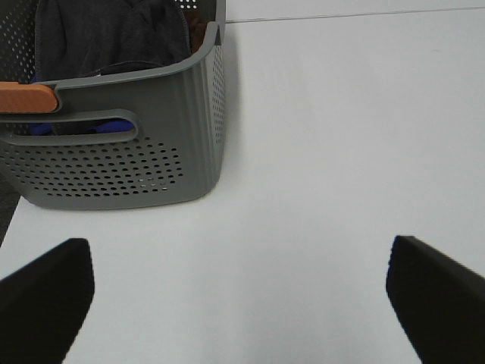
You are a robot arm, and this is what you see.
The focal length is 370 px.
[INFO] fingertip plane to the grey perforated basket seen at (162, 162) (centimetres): 25.1
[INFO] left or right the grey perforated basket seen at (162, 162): left
